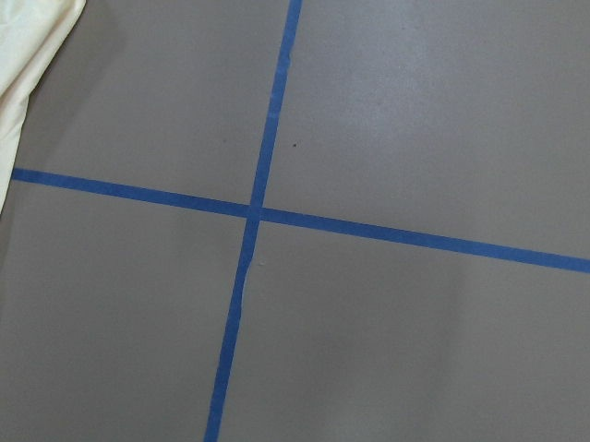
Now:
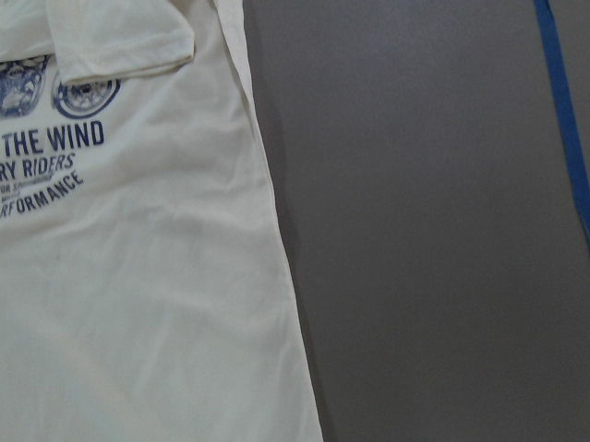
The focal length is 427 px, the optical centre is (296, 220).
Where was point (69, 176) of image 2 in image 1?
out of view
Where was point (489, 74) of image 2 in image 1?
[176, 345]
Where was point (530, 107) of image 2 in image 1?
[196, 385]
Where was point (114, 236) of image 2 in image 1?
out of view
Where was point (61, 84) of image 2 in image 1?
out of view
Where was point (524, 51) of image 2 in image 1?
[210, 334]
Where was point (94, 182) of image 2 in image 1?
out of view
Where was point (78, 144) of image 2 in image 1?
out of view
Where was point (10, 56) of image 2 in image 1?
out of view
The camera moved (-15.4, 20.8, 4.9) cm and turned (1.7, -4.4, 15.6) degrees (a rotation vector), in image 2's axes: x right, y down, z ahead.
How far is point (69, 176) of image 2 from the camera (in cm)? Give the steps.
In image 1: out of view, so can't triangulate
Depth by eye ≈ 28.4 cm
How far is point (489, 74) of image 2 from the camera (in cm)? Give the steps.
In image 1: (176, 345)
Lens distortion: small
Corrected for the turn = (176, 345) rotated by (-1.7, 4.4, -15.6) degrees = (249, 380)
Shift in y = 380 − 74 = 306 px
Pixels from centre = 380 − 220 = 160 px
Depth = (focal length × move down − pixels from centre × move ahead) / shift = (427 × 20.8 − 160 × 4.9) / 306 = (8881.6 − 784) / 306 = 8097.6 / 306 = 26.5 cm
